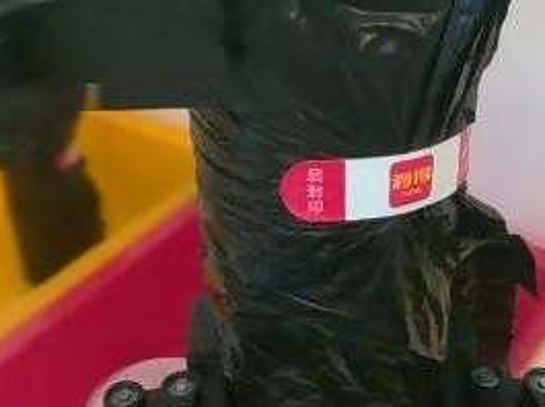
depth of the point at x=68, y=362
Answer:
34.5 cm
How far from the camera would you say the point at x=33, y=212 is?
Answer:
42.0 cm
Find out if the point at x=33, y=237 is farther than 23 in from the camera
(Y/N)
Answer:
N
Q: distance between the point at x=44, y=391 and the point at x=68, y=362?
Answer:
1.5 cm
